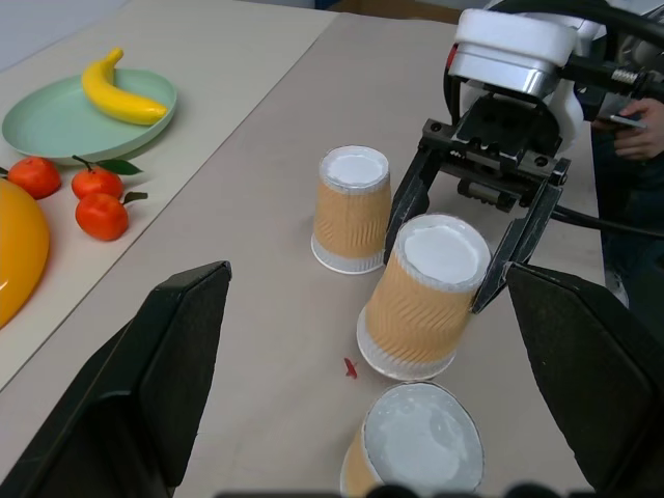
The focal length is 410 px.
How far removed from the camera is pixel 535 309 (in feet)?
0.290

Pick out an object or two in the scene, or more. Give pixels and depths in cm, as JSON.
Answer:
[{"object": "held cup", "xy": [420, 297], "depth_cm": 21.5}]

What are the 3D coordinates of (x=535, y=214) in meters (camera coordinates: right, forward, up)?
(0.106, 0.212, 0.019)

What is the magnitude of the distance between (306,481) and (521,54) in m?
0.241

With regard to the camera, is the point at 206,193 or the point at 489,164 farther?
the point at 206,193

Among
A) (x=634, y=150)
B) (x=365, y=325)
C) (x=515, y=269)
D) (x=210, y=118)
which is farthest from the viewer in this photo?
(x=634, y=150)

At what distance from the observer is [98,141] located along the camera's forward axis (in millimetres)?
462

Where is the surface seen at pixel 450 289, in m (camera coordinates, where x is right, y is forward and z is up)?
(0.060, 0.208, -0.020)

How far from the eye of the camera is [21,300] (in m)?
0.316

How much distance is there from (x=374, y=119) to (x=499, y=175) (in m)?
0.285

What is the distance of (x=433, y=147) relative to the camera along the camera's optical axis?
0.248 metres

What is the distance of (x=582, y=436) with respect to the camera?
73mm

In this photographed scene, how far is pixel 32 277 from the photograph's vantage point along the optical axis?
0.324 metres

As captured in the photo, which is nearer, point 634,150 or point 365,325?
point 365,325

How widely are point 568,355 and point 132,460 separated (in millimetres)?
77

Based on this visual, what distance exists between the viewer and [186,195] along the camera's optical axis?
405 millimetres

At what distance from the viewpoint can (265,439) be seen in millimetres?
251

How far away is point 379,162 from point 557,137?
0.115 meters
